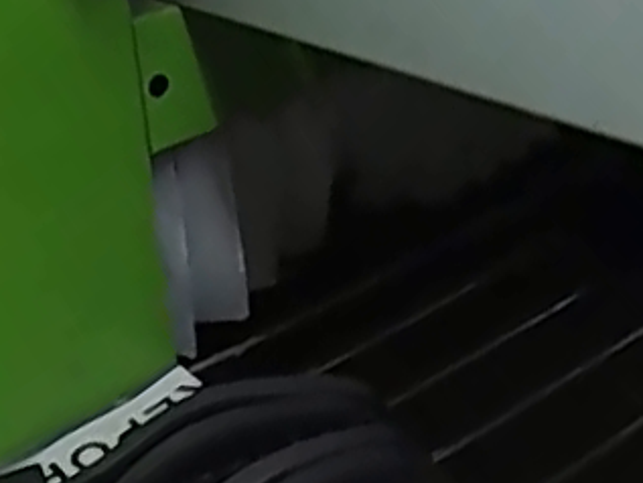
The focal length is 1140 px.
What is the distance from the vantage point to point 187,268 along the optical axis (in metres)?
0.823

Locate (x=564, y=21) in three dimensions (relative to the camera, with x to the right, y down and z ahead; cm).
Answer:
(9.9, -9.0, 47.5)

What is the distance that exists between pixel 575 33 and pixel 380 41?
0.131 m

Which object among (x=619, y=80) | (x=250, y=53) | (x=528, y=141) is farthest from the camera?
(x=528, y=141)

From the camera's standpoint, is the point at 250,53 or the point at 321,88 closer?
the point at 250,53

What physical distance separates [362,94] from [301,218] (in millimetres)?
126

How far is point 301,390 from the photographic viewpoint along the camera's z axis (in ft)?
1.996

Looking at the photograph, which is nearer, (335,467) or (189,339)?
(335,467)

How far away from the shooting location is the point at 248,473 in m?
0.560

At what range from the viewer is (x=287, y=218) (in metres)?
0.894

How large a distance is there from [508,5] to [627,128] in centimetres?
7.6

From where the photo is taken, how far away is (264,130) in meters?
0.812

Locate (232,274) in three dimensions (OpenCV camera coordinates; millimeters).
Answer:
(-66, 24, 833)

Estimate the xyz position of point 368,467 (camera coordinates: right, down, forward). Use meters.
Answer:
(0.023, 0.113, 0.581)

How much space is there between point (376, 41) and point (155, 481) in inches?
9.92

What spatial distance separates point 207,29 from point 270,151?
139mm

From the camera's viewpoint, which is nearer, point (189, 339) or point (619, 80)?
point (619, 80)

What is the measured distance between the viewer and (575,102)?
0.487 meters

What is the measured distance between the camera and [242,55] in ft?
2.397

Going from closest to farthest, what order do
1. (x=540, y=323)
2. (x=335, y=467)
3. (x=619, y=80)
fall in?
(x=619, y=80) → (x=335, y=467) → (x=540, y=323)

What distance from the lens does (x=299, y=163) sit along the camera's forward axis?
85.3cm

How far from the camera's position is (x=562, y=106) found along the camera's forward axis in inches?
19.52

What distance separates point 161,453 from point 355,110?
337mm
